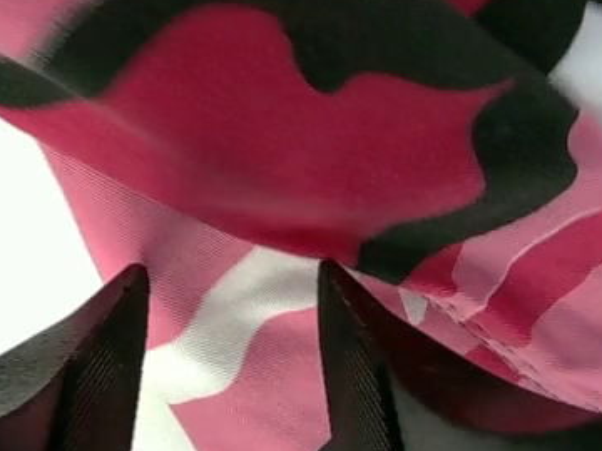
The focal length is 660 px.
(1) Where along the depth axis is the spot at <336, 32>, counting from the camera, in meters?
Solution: 0.125 m
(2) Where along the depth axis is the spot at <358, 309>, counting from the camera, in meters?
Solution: 0.112 m
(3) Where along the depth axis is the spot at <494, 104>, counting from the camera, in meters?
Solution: 0.134 m
